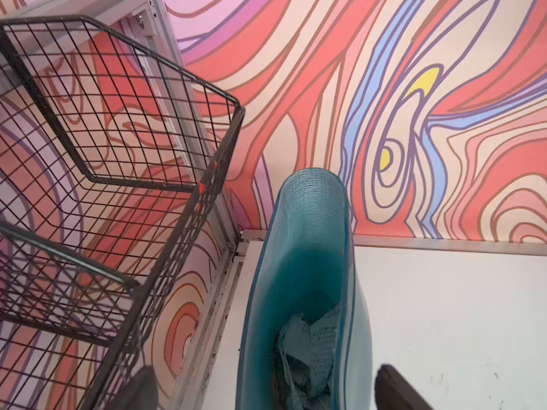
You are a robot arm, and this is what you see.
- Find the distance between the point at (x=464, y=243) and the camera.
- 49.0 centimetres or so.
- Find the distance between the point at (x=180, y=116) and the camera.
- 42.0 centimetres or so.
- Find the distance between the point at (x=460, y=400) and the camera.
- 34.2 centimetres or so.
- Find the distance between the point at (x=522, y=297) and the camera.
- 40.8 centimetres or so.
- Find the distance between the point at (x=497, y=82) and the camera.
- 35.6 centimetres or so.
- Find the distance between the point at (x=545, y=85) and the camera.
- 34.9 centimetres or so.
